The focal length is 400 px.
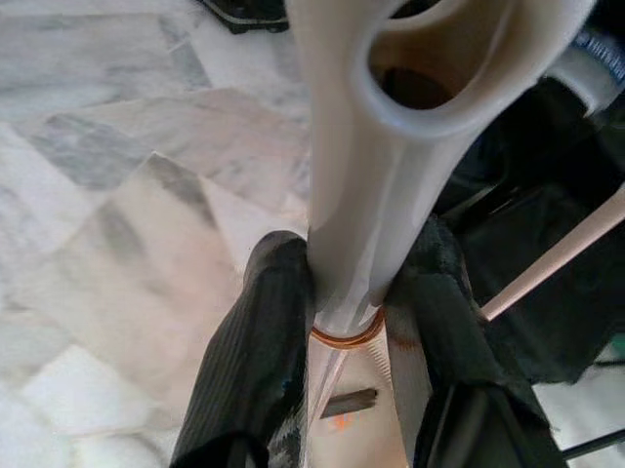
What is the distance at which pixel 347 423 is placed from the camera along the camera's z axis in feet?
2.491

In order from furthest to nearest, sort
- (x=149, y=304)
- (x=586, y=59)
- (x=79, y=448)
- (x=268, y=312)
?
(x=586, y=59), (x=149, y=304), (x=79, y=448), (x=268, y=312)

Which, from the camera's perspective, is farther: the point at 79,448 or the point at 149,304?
the point at 149,304

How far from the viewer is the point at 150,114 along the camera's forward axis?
2.973 ft

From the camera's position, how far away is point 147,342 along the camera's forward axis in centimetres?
70.5

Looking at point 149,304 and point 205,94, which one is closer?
point 149,304

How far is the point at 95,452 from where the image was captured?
2.031 ft

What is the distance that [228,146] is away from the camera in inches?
37.10

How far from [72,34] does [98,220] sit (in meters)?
0.493

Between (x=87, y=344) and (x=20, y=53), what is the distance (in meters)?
0.670

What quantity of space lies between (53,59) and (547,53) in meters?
1.099

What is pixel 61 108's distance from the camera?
845 millimetres

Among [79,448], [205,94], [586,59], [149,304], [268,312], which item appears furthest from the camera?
[205,94]

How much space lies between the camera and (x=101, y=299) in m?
0.709

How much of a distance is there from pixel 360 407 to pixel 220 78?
859mm

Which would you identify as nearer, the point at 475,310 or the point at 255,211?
the point at 475,310

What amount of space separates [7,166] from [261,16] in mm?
733

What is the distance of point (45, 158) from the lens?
0.793 metres

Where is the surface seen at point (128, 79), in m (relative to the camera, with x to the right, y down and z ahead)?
(-0.443, -0.362, 0.926)

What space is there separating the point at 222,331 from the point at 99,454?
726mm

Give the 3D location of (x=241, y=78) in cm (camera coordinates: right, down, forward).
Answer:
(-20.1, -41.5, 105.9)

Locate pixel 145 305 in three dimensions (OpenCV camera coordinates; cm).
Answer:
(-31.8, 13.5, 73.1)

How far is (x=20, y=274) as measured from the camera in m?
0.683
